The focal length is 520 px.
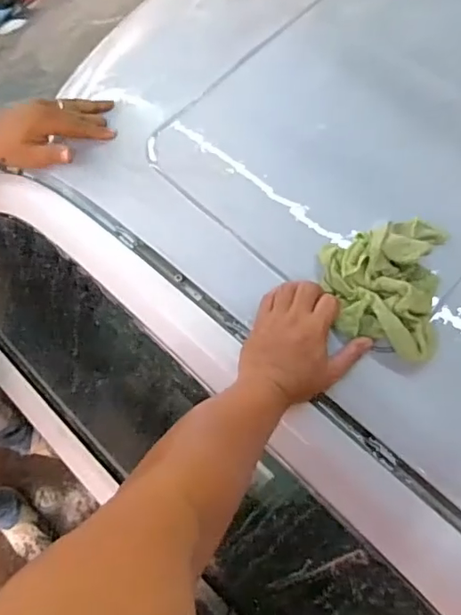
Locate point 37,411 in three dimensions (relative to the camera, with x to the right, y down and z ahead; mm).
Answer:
(-394, 213, 1076)

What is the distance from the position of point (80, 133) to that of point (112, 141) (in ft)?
0.141

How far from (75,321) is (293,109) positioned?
457mm

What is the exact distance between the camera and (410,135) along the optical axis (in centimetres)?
73.9

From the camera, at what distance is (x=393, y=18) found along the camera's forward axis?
76.9cm

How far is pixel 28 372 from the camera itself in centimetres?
107.9

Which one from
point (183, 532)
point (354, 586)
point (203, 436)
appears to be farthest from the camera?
point (354, 586)

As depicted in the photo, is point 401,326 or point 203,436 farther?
point 401,326

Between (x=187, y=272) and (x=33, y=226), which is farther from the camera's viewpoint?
(x=33, y=226)

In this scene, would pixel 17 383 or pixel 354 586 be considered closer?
pixel 354 586

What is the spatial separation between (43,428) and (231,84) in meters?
0.762

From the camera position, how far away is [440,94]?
28.95 inches

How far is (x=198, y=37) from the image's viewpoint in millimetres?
796

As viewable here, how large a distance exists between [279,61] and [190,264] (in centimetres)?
35.1

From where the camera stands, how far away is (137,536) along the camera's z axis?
27.2 cm

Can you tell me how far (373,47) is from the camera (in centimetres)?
75.4

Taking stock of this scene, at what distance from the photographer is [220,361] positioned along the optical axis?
63.5 cm

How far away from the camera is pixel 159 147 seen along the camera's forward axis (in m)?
0.722

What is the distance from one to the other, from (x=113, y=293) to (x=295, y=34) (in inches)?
18.56

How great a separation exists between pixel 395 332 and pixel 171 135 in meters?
0.409

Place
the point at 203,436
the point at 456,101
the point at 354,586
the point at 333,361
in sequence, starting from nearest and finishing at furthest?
the point at 203,436
the point at 333,361
the point at 354,586
the point at 456,101

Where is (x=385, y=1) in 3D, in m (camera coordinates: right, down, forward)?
(0.235, -0.463, 0.779)

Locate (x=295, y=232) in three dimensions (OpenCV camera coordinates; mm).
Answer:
(82, -96, 664)
